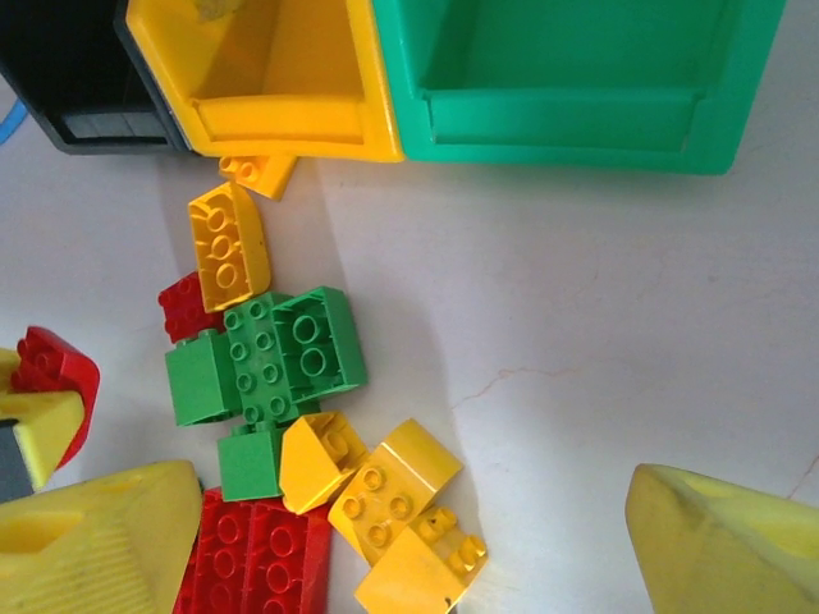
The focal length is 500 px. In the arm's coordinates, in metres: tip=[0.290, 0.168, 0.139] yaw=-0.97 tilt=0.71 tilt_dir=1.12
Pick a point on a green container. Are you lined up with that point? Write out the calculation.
Green container: at (584, 69)
Where the gripper would land if lowered vertically: (530, 426)
Gap right in the picture: about 0.028 m
Gap up in the picture: about 0.151 m
Picture right, in the arm's axes = (cos(yaw), sin(yaw)) = (cos(-0.97), sin(-0.97)) = (0.565, -0.825)
Picture up, in the arm's axes = (-sin(yaw), cos(yaw)) = (0.825, 0.565)
Move = gap right * picture right + gap up * picture up = 0.028 * (0.565, -0.825) + 0.151 * (0.825, 0.565) = (0.140, 0.062) m
Target = tip + move = (0.290, 0.168) + (0.140, 0.062) = (0.430, 0.230) m
Length of the move = sqrt(0.140^2 + 0.062^2) = 0.153 m
Lined up (within 0.02 m)? 0.153 >= 0.02, so no
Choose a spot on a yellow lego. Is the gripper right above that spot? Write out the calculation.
Yellow lego: at (402, 476)
Where the gripper would land if lowered vertically: (530, 426)
Gap right in the picture: about -0.050 m
Gap up in the picture: about -0.022 m
Picture right, in the arm's axes = (cos(yaw), sin(yaw)) = (cos(-0.97), sin(-0.97)) = (0.565, -0.825)
Picture up, in the arm's axes = (-sin(yaw), cos(yaw)) = (0.825, 0.565)
Move = gap right * picture right + gap up * picture up = -0.050 * (0.565, -0.825) + (-0.022) * (0.825, 0.565) = (-0.046, 0.029) m
Target = tip + move = (0.290, 0.168) + (-0.046, 0.029) = (0.244, 0.197) m
Length of the move = sqrt((-0.046)^2 + 0.029^2) = 0.054 m
Lined up (within 0.02 m)? 0.054 >= 0.02, so no
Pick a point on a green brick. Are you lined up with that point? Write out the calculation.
Green brick: at (200, 365)
Where the gripper would land if lowered vertically: (530, 426)
Gap right in the picture: about -0.153 m
Gap up in the picture: about 0.025 m
Picture right, in the arm's axes = (cos(yaw), sin(yaw)) = (cos(-0.97), sin(-0.97)) = (0.565, -0.825)
Picture up, in the arm's axes = (-sin(yaw), cos(yaw)) = (0.825, 0.565)
Move = gap right * picture right + gap up * picture up = -0.153 * (0.565, -0.825) + 0.025 * (0.825, 0.565) = (-0.066, 0.140) m
Target = tip + move = (0.290, 0.168) + (-0.066, 0.140) = (0.224, 0.308) m
Length of the move = sqrt((-0.066)^2 + 0.140^2) = 0.155 m
Lined up (within 0.02 m)? 0.155 >= 0.02, so no
